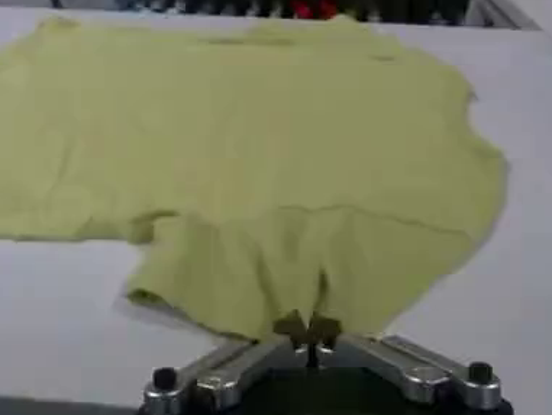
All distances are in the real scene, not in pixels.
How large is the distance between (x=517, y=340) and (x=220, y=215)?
191 mm

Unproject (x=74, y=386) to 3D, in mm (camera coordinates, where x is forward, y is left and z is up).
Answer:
(220, 92, -82)

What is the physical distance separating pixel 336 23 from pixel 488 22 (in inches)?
26.84

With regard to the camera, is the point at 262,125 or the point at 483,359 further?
the point at 262,125

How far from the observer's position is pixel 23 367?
0.229 m

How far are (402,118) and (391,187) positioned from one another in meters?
0.115

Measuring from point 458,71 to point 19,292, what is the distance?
18.51 inches

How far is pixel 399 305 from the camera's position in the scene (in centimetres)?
25.6

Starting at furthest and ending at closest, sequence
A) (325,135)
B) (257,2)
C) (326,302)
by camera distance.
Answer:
(257,2) > (325,135) > (326,302)

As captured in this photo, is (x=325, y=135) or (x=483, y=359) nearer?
(x=483, y=359)

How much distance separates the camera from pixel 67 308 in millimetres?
258

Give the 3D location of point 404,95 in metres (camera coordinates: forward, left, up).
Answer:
(0.476, -0.128, 0.111)

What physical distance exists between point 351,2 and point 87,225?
1.360m

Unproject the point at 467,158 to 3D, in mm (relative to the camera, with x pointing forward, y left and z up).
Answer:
(380, -153, 39)

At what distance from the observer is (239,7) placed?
1477 millimetres

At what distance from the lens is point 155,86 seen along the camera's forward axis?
1.609ft

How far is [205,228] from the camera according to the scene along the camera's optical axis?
11.87 inches

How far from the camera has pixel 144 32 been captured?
0.623 metres

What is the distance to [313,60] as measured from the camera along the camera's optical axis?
548 mm

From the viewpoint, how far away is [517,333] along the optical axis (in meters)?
0.241

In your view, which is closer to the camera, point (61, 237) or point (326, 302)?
point (326, 302)

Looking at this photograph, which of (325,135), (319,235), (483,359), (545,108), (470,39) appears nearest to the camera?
(483,359)

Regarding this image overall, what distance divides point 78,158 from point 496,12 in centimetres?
86.5
